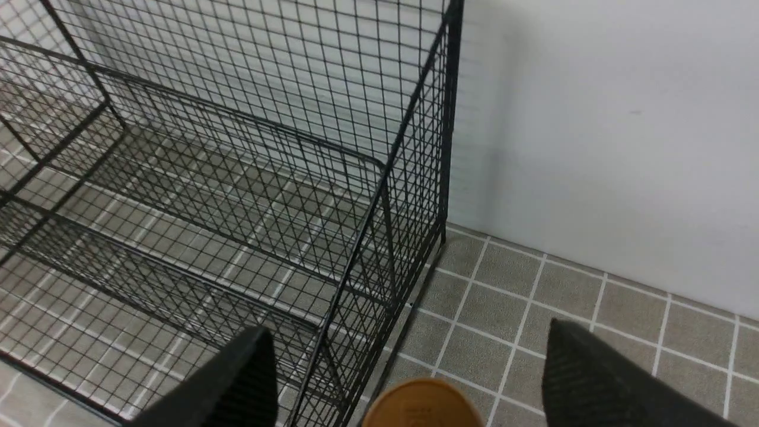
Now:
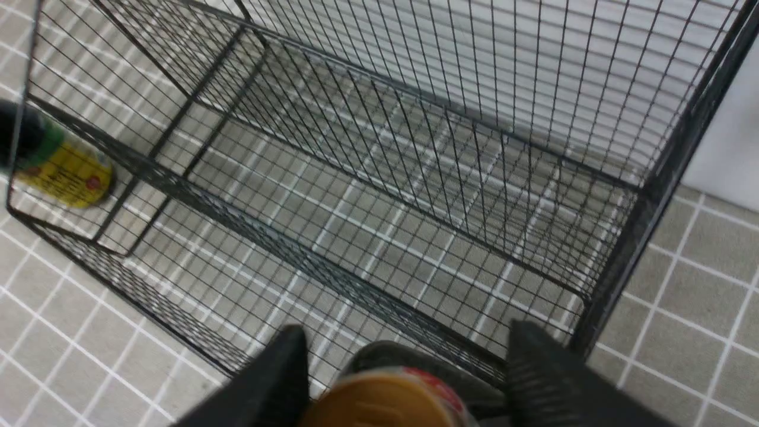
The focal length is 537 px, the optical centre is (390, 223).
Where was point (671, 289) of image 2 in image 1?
[467, 306]
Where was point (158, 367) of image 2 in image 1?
out of view
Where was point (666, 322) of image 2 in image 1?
[464, 334]
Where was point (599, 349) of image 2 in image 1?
[405, 360]
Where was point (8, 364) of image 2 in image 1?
out of view
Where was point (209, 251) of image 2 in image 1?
[48, 301]
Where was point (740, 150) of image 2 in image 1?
[497, 182]
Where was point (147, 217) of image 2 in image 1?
out of view
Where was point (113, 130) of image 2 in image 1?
out of view
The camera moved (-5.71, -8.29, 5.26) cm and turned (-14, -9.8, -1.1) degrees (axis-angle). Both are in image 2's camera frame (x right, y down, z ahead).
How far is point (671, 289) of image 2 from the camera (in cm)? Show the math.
Match in image 1: (467, 306)
Lens distortion: small
Without the rotation = (467, 306) rotated by (14, 9.8, 1.1) degrees = (563, 177)
Shift in y = 177 − 289 = -112 px
Pixels from centre = 177 − 223 = -46 px
Depth = (focal length × move down − pixels from centre × move ahead) / shift = (537 × (-8.29) − (-46) × 5.26) / (-112) = (-4451.73 − (-241.96)) / (-112) = -4209.77 / (-112) = 37.6 cm
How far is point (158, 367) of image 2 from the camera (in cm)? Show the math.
Match in image 1: out of view, so can't triangulate
Estimated depth ≈ 43.7 cm
